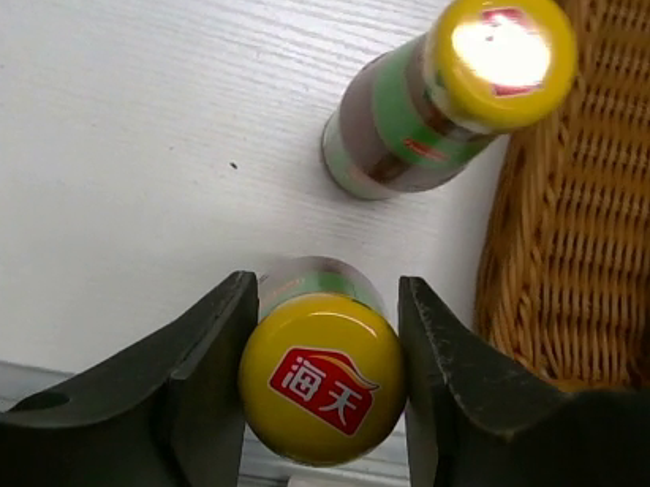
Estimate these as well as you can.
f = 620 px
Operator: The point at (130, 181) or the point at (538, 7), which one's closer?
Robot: the point at (538, 7)
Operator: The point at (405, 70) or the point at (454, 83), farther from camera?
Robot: the point at (405, 70)
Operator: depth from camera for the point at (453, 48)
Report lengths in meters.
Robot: 0.130 m
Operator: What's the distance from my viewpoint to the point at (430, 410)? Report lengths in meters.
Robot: 0.082 m
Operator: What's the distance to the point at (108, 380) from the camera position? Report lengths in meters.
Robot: 0.085 m
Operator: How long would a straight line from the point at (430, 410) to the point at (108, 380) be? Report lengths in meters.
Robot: 0.043 m
